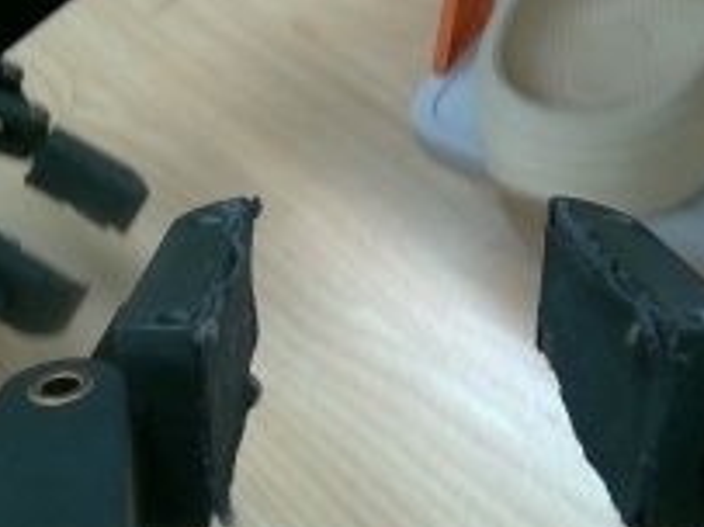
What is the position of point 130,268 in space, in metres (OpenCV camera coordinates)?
(-0.096, 0.002, 0.325)

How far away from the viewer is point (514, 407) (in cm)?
24.5

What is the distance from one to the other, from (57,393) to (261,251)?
0.240 m

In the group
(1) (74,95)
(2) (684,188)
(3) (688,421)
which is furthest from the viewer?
(1) (74,95)

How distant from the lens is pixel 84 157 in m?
0.254

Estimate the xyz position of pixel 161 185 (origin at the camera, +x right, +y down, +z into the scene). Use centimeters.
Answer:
(-8.9, -3.7, 34.8)

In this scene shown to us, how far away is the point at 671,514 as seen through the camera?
8.0 centimetres

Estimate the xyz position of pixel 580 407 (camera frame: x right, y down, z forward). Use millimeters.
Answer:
(27, 17, 92)

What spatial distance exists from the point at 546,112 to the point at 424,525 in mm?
130

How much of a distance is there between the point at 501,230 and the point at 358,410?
0.277 feet

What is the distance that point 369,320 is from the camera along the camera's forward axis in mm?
277

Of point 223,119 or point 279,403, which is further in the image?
point 223,119

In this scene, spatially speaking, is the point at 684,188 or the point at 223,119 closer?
the point at 684,188

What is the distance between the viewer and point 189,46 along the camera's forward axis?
39.9 centimetres

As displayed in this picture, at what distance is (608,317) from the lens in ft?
0.273

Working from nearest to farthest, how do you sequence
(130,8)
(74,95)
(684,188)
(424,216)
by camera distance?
(684,188)
(424,216)
(74,95)
(130,8)

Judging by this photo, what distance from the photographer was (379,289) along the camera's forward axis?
28.3 centimetres

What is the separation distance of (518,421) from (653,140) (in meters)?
0.096

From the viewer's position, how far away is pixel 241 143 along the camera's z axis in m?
0.347

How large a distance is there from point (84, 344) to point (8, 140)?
9.6 centimetres

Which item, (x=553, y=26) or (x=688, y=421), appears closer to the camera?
(x=688, y=421)

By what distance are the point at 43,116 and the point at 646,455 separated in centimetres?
23.5

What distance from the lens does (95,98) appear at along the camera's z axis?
40.0 cm
